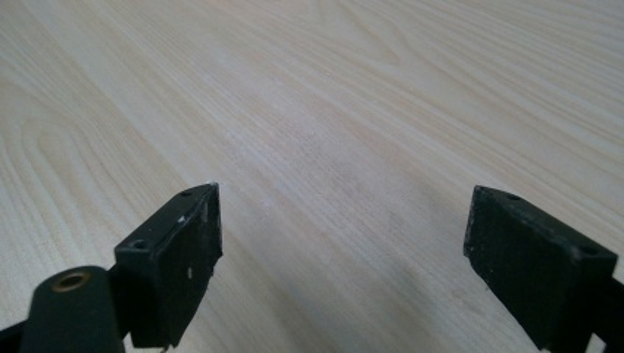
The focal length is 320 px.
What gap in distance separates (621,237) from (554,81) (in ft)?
0.29

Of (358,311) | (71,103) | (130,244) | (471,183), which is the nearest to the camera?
(130,244)

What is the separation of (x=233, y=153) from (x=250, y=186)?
0.02 meters

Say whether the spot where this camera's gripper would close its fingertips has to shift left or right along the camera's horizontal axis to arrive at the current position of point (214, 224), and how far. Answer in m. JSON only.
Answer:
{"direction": "left", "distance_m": 0.036}

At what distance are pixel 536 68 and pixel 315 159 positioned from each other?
0.14 meters

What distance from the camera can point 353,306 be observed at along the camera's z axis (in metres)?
0.12

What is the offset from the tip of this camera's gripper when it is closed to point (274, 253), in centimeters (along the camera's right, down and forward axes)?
(-2.4, 2.5, 1.9)

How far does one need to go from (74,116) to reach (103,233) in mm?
71

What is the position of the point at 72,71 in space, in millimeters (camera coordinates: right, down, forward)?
(-135, -59, 180)

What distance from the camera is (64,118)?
16.4 cm

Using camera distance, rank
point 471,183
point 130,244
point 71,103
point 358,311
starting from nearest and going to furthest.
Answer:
1. point 130,244
2. point 358,311
3. point 471,183
4. point 71,103

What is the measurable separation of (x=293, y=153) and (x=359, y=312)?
7.6 centimetres

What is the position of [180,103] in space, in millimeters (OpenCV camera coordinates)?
(-69, -38, 169)

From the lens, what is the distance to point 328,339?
0.382ft

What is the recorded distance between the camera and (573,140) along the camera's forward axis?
0.519ft

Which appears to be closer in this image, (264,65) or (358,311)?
(358,311)

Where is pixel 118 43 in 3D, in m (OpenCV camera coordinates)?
(-0.116, -0.080, 0.191)

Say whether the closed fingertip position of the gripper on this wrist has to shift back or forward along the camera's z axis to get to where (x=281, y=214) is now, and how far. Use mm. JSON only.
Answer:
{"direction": "forward", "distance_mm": 27}

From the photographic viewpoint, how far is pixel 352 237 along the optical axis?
0.442 ft

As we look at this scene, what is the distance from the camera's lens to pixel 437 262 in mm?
130

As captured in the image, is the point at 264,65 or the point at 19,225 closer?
the point at 19,225

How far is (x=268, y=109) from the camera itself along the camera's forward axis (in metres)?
0.17

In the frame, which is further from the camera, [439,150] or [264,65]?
[264,65]

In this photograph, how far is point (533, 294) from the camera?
7.3 cm

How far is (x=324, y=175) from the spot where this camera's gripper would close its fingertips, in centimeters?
3.7

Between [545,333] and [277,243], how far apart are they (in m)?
0.09

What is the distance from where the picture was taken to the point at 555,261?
0.07 metres
